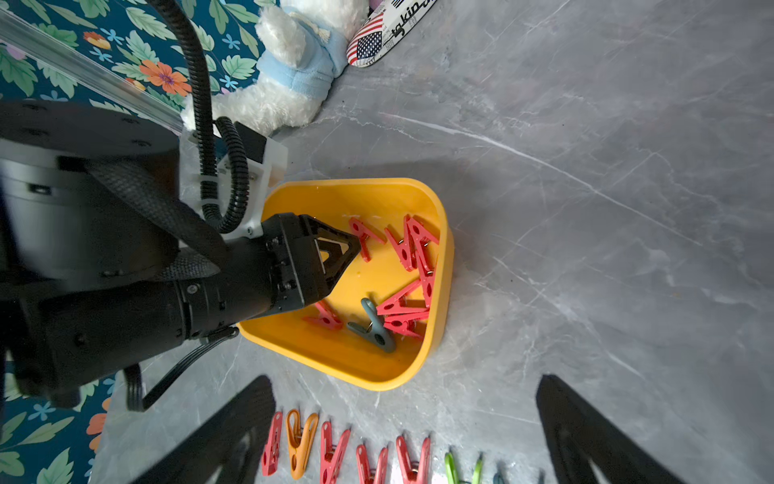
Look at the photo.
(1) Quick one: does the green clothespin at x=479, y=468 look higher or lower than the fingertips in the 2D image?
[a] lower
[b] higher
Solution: [a] lower
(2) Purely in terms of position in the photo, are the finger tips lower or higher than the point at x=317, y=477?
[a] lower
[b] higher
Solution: [b] higher
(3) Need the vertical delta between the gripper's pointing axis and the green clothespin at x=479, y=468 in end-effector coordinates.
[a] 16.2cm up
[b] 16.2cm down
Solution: [b] 16.2cm down
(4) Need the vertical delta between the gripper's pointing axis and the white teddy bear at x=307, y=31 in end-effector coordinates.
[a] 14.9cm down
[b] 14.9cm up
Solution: [b] 14.9cm up
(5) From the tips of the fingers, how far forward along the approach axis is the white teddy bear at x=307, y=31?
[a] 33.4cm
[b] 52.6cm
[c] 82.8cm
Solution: [a] 33.4cm
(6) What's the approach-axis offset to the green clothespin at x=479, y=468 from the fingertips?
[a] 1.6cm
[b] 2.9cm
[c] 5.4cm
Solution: [c] 5.4cm
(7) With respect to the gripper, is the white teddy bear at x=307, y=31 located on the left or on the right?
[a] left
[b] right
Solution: [a] left
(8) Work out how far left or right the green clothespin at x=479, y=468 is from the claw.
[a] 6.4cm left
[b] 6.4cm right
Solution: [b] 6.4cm right
